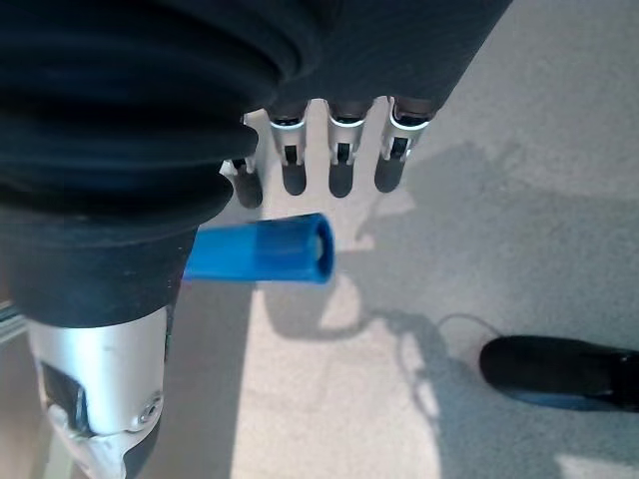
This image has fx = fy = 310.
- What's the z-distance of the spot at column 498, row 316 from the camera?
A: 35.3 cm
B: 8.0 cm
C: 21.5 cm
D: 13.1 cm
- A: 35.3 cm
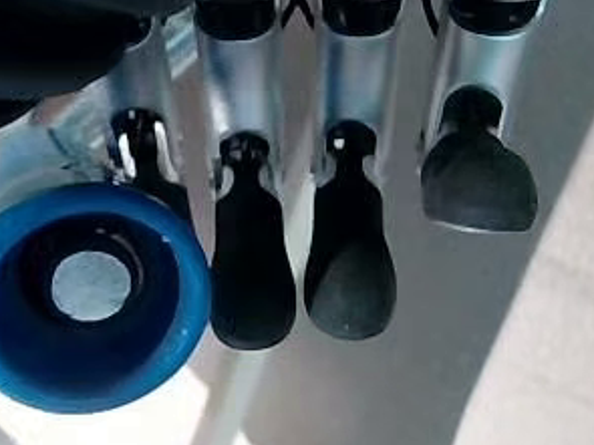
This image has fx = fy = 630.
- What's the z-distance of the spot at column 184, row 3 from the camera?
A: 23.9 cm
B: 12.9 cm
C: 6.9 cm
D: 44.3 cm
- C: 6.9 cm
